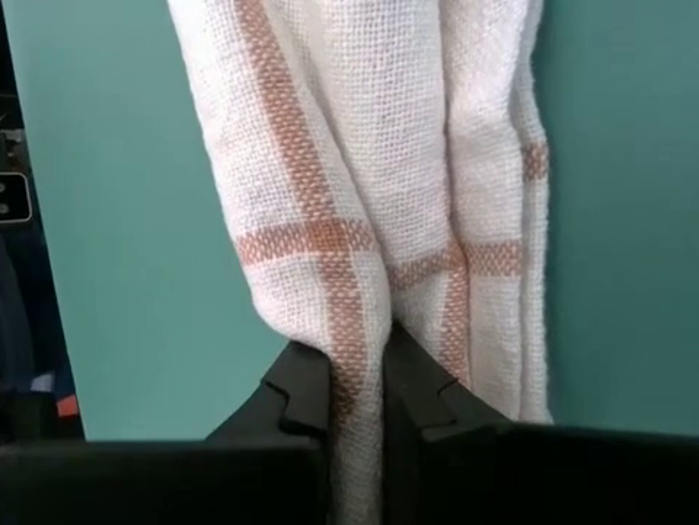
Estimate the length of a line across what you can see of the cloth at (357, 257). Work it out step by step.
True span ~ 6.4 cm
Endpoints: (242, 262), (542, 251)
Span in the image = sqrt((542 - 242)**2 + (262 - 251)**2) = 300 px
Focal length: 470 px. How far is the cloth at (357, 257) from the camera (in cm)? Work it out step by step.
Distance = focal length * true span / span in the image = 470 * 6.4 / 300 = 10.0 cm
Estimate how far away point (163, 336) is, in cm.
22.7
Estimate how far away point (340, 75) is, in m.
0.096
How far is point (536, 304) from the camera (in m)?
0.101
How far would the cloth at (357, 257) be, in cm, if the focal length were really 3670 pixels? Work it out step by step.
Distance = focal length * true span / span in the image = 3670 * 6.4 / 300 = 78.3 cm
